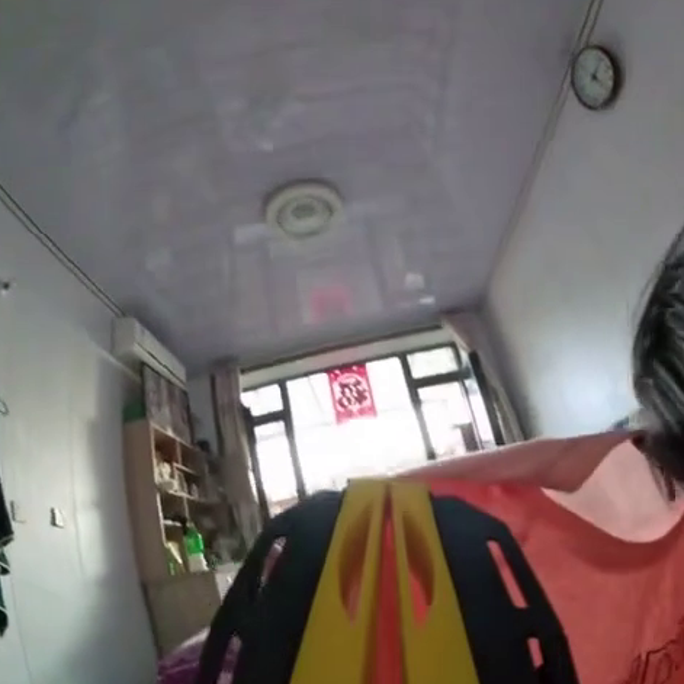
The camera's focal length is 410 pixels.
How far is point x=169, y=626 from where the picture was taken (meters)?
2.4 m
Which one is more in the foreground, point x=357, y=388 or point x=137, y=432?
Point x=137, y=432
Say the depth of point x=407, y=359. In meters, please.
4.7 m
